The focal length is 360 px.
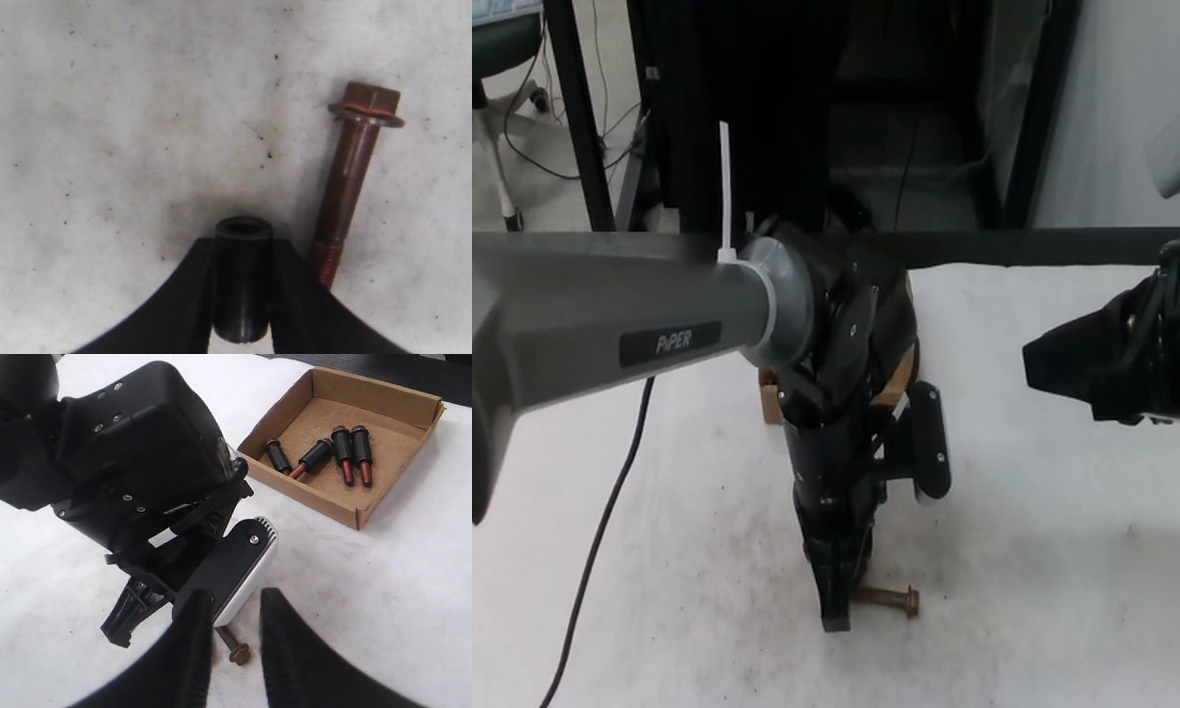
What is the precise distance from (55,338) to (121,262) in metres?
0.041

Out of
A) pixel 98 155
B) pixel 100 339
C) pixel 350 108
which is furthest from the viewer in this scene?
pixel 98 155

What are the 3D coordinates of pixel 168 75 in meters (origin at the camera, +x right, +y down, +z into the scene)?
(-0.021, -0.026, 0.112)

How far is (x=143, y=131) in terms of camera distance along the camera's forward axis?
0.116 m

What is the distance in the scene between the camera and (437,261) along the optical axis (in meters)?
0.119

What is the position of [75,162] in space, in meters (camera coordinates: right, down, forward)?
(-0.053, 0.000, 0.120)

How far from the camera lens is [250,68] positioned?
0.110 metres

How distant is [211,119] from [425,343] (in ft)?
0.345

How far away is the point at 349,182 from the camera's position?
0.104 metres

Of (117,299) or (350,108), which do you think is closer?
(350,108)

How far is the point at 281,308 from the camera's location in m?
0.095

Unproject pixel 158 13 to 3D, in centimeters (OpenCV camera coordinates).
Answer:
(-2.3, -4.4, 10.8)

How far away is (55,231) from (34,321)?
0.037 metres

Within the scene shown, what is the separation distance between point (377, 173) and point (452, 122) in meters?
0.026

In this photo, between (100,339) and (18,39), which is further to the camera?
(18,39)

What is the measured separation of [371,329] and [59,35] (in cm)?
11.4

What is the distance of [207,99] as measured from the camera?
4.43 inches

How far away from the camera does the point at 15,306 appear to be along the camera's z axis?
13.4cm

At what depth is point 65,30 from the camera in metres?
0.111

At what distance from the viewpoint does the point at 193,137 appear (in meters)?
0.116

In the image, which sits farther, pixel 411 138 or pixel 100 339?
pixel 411 138

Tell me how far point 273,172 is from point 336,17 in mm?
49

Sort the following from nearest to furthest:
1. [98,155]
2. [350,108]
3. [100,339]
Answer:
[100,339] → [350,108] → [98,155]
